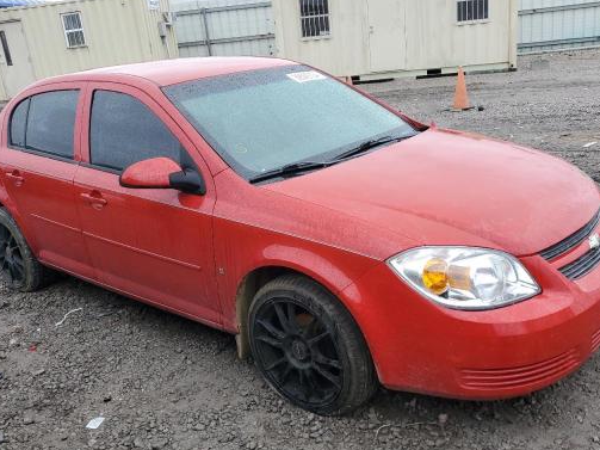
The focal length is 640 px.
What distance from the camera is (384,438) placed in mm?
2925

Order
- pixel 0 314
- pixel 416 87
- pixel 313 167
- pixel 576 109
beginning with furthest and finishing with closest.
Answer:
1. pixel 416 87
2. pixel 576 109
3. pixel 0 314
4. pixel 313 167

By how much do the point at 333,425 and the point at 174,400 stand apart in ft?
2.98

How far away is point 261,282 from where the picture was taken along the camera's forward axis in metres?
3.28

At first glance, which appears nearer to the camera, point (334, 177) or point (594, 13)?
point (334, 177)

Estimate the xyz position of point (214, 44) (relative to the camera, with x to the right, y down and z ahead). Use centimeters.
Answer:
(-286, -599, 2136)

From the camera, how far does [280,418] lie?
3.16 meters

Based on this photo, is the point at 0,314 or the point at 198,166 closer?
the point at 198,166

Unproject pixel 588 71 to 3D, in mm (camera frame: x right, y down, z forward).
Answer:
(7011, -3735, 15673)

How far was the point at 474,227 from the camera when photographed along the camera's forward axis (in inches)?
105

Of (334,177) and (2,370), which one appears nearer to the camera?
(334,177)

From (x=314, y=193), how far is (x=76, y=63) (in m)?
17.6

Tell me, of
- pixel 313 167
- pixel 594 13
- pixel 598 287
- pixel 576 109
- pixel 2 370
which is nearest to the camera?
pixel 598 287

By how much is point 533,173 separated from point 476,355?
1.12m

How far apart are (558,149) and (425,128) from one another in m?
4.32

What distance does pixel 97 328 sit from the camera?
4.33m

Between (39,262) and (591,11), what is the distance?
20699mm

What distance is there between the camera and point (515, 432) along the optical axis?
9.39 feet

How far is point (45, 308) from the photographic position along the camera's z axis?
15.5ft

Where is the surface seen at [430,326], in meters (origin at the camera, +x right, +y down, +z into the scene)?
(0.52, 0.41, 2.57)

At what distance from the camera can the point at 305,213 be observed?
2895 millimetres

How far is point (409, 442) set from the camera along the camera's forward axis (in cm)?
289

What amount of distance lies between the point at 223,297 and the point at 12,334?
1921 mm
